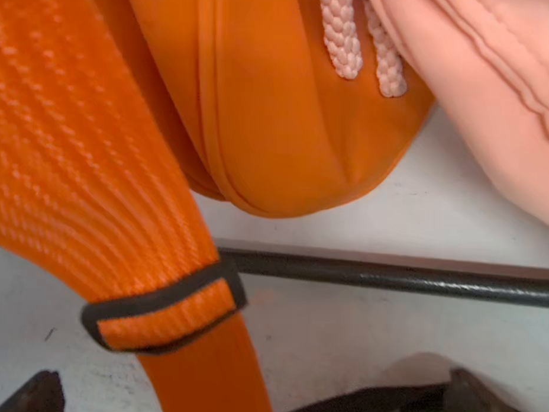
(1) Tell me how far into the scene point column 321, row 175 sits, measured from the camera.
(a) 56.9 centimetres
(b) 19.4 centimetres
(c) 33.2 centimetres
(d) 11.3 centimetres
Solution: (b) 19.4 centimetres
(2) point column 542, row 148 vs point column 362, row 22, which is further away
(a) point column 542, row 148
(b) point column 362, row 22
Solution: (b) point column 362, row 22
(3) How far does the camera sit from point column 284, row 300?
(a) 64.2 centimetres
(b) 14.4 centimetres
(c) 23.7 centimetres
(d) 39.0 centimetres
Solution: (c) 23.7 centimetres
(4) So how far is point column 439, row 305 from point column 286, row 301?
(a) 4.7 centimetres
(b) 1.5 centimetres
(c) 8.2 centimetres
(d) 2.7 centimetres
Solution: (c) 8.2 centimetres
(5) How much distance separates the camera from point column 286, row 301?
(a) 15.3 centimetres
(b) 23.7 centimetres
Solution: (b) 23.7 centimetres
